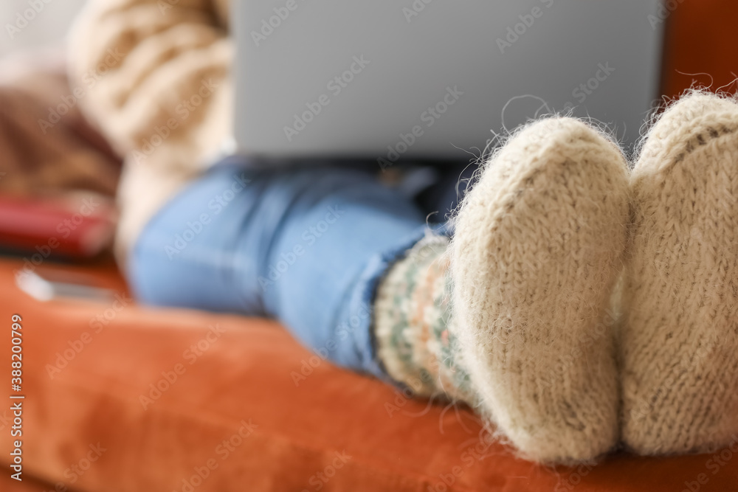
Q1. Which has the larger distance to the camera, the blue jeans or the cream knitted sock at (542, 289)?
A1. blue jeans

